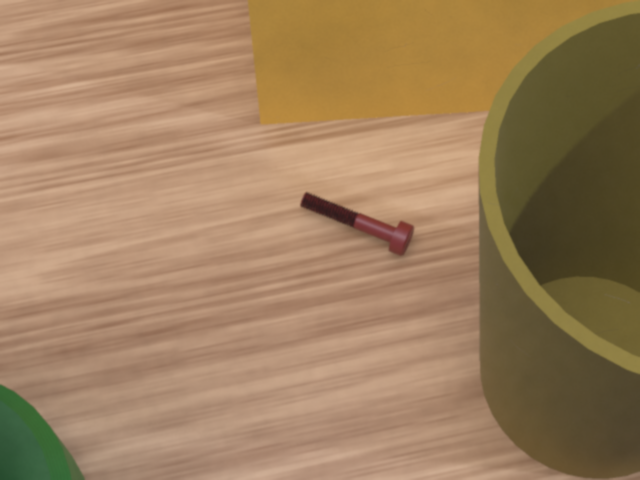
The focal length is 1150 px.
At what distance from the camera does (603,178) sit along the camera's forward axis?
28.1cm

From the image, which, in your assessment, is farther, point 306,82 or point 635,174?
point 306,82

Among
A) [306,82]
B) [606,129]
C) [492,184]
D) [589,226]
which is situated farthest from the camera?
[306,82]

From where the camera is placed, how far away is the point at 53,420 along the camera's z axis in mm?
307

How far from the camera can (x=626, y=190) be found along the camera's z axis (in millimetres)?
285

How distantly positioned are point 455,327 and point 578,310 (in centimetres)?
3.4

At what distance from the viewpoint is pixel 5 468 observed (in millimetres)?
266

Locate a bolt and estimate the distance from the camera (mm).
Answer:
(362, 222), 325 mm

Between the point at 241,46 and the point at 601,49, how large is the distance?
148 millimetres

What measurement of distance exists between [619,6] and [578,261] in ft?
0.316

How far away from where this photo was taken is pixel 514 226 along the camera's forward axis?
0.276 m

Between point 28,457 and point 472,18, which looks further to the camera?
point 472,18

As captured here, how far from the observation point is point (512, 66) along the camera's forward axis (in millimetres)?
328

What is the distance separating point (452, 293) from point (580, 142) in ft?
0.235

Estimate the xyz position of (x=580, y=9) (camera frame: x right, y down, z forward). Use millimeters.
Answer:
(69, -61, 306)

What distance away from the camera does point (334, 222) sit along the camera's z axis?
333mm

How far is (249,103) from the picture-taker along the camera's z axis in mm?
351

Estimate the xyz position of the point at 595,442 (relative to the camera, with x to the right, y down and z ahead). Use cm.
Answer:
(6.1, 4.5, 25.6)
